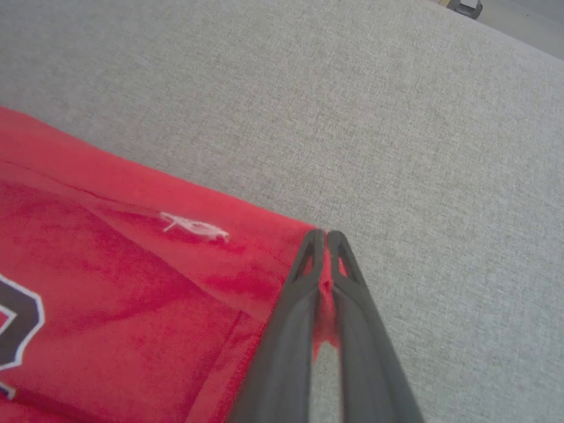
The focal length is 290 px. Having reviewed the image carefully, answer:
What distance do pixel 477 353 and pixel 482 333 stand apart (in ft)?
0.037

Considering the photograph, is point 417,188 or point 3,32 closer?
point 417,188

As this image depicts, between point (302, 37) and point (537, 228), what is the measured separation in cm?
20.6

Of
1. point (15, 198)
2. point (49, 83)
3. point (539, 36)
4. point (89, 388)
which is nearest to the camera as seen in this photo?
point (89, 388)

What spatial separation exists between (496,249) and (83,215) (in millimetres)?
238

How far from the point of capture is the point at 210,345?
0.486 ft

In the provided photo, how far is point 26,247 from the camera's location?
0.163 m

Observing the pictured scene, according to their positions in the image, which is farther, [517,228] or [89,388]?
[517,228]

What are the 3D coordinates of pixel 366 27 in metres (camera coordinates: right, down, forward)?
(0.065, -0.141, 0.215)

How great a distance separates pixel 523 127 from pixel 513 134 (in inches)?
0.49

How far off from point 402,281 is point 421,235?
30 mm

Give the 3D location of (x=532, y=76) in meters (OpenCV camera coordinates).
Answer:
(0.204, -0.111, 0.211)

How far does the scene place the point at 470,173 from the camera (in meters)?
0.179

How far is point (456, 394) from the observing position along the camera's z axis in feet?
0.477

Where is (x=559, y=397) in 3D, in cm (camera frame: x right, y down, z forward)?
(15.8, 10.7, 14.4)

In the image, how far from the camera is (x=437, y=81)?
0.202 meters

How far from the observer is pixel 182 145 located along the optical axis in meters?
0.179

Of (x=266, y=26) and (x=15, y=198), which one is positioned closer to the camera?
(x=15, y=198)

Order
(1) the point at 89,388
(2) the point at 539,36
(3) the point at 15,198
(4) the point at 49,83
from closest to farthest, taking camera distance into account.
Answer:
(1) the point at 89,388 < (3) the point at 15,198 < (4) the point at 49,83 < (2) the point at 539,36

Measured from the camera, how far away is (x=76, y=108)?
0.184 m

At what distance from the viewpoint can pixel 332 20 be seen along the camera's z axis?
215 mm

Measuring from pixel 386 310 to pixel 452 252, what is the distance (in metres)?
0.054

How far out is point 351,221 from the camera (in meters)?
0.168
